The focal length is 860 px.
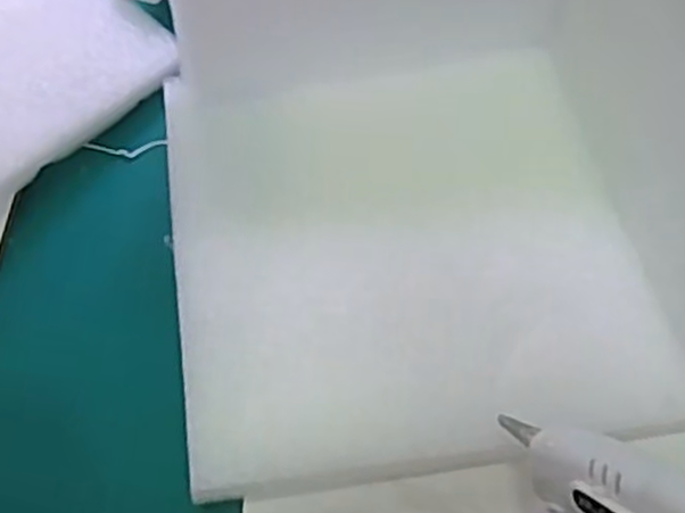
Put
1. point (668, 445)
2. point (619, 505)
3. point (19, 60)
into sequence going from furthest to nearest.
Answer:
1. point (19, 60)
2. point (668, 445)
3. point (619, 505)

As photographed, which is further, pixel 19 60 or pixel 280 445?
pixel 19 60

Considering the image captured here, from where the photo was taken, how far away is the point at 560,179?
1.304 ft

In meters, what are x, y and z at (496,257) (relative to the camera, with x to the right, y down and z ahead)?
(0.067, -0.001, 0.386)

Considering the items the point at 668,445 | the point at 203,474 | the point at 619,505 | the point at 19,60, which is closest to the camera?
the point at 619,505

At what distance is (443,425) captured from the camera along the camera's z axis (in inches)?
13.62

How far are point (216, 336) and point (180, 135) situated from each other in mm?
107

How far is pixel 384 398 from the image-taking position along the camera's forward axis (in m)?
0.35

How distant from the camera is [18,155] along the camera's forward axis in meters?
0.40

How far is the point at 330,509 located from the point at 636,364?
136 mm

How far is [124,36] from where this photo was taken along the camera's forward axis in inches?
17.63

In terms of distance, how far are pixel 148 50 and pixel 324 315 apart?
183mm

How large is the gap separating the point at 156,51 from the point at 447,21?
6.34 inches

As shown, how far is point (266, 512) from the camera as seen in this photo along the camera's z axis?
354 mm

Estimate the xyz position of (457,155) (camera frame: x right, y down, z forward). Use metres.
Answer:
(0.053, -0.048, 0.400)

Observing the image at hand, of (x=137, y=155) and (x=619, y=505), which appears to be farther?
(x=137, y=155)

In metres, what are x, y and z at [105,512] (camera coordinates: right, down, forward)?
(-0.101, 0.107, 0.373)

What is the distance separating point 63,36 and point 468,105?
8.43 inches

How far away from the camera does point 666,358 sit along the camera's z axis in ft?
1.19

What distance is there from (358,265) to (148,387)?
112mm

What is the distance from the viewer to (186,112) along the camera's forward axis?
0.41 m

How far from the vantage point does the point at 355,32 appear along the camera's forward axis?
383 millimetres

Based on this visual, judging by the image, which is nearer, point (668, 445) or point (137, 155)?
point (668, 445)
